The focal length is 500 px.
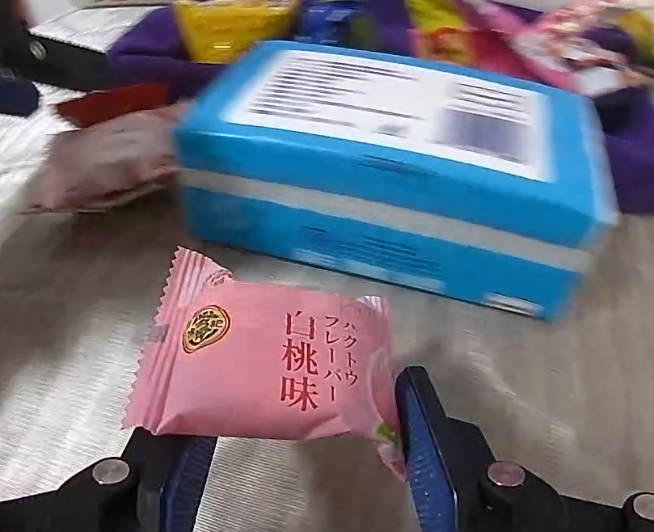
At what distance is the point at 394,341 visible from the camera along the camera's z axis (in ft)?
0.568

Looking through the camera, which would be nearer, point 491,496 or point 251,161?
point 491,496

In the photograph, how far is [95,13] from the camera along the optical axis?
1.456ft

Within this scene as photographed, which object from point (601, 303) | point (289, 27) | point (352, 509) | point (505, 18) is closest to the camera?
point (352, 509)

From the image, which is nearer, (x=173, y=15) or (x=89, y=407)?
(x=89, y=407)

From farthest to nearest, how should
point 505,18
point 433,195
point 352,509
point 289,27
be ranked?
point 289,27 → point 505,18 → point 433,195 → point 352,509

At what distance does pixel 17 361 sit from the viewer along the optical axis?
16.3 cm

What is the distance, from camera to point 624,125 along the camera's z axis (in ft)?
0.827

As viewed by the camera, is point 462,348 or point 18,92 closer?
point 462,348

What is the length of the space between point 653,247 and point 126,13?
0.497 meters

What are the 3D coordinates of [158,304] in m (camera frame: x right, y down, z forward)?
(-0.065, 0.015, 0.184)

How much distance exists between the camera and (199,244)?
204 millimetres

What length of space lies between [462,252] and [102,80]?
0.495ft

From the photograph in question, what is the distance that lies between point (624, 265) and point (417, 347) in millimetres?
113

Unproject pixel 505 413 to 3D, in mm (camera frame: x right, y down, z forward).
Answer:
(59, 49, 153)

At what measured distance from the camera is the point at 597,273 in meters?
0.198

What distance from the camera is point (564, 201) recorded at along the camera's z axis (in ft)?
0.468

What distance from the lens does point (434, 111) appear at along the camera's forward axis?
0.170 metres

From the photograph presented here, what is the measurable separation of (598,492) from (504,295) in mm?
80

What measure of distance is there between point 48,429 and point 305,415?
0.110m

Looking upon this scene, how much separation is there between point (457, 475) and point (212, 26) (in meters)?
0.287

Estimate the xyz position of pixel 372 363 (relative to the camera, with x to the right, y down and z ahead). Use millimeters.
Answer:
(10, 21, 106)

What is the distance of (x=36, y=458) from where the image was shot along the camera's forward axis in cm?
13.8
